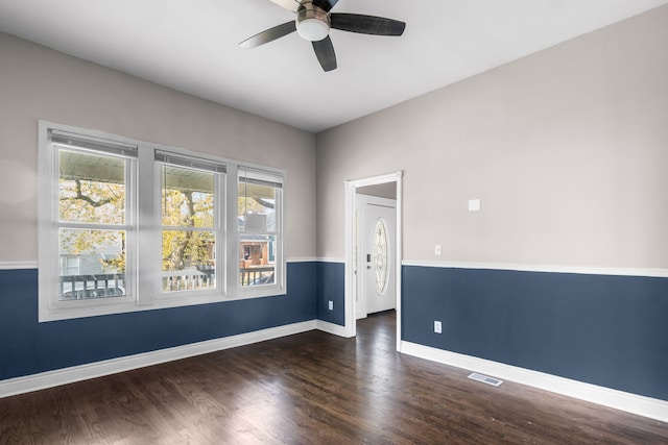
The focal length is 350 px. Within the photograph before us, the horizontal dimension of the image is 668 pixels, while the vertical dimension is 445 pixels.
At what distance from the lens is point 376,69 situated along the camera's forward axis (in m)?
3.50

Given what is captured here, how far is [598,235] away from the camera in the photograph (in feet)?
9.35

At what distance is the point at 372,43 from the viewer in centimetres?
306

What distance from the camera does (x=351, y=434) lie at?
2.39 m

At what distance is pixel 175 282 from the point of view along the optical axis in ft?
13.0

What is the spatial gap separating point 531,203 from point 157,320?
3985 mm

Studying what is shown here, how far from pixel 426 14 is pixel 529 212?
77.2 inches

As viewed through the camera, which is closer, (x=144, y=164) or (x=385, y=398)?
(x=385, y=398)

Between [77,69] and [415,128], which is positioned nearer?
[77,69]

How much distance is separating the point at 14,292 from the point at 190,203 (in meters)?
1.76

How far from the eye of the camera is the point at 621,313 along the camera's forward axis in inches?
108

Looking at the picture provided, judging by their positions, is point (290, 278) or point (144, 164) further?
point (290, 278)

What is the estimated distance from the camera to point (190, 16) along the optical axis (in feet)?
8.82

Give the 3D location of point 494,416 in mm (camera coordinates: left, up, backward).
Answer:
(-1219, -1478, -2635)

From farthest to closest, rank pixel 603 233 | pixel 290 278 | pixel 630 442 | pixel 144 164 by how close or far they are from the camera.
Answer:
1. pixel 290 278
2. pixel 144 164
3. pixel 603 233
4. pixel 630 442

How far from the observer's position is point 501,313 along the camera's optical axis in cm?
338

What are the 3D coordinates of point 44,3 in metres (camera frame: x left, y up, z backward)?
(2.15, 1.62, -2.56)

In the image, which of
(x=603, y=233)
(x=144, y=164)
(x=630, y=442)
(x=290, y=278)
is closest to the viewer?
(x=630, y=442)

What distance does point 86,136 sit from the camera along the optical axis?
11.0 ft

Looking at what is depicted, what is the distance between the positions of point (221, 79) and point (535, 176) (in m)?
3.30

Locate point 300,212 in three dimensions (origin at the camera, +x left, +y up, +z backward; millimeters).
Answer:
(511, 157, -5219)

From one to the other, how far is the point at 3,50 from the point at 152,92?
118cm

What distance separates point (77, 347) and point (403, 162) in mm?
3893
